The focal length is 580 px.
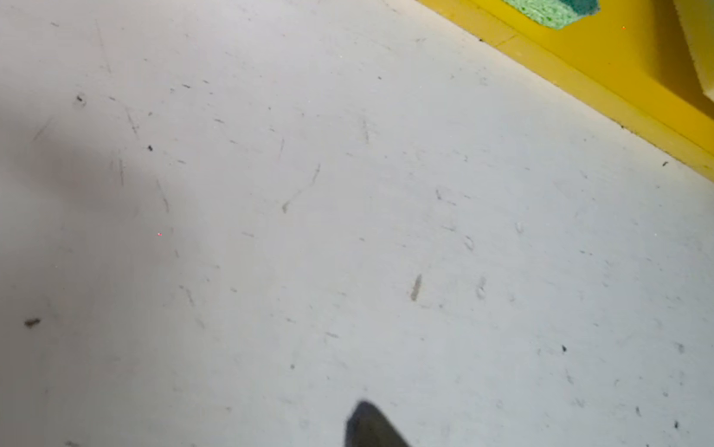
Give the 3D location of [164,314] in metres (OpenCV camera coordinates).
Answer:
(-0.047, 0.021, 0.144)

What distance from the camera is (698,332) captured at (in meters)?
0.304

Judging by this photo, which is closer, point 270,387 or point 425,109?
point 270,387

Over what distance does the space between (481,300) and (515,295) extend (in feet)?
0.055

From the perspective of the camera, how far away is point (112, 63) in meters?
0.140

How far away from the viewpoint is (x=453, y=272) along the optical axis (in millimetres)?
215

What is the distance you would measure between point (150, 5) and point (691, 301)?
253mm

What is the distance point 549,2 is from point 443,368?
128 mm

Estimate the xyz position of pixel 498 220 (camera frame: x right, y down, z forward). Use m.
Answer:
(0.045, -0.003, 0.233)

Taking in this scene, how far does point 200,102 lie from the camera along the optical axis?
0.158 meters

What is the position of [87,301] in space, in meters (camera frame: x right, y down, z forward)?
(-0.062, 0.018, 0.131)

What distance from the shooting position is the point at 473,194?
0.228m

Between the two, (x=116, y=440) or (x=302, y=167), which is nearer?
(x=116, y=440)

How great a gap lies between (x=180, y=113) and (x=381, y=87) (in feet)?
0.254

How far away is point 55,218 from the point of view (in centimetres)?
12.7

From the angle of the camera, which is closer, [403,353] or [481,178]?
[403,353]

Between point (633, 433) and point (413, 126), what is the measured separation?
12.8cm

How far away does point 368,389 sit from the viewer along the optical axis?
0.184 metres

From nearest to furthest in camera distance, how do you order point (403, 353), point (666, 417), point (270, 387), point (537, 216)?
point (270, 387), point (403, 353), point (537, 216), point (666, 417)

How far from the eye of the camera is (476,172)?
230 millimetres

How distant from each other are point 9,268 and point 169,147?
5.0 cm

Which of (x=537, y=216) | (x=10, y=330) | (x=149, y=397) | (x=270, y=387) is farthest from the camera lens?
(x=537, y=216)

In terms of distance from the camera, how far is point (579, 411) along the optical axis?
243 millimetres
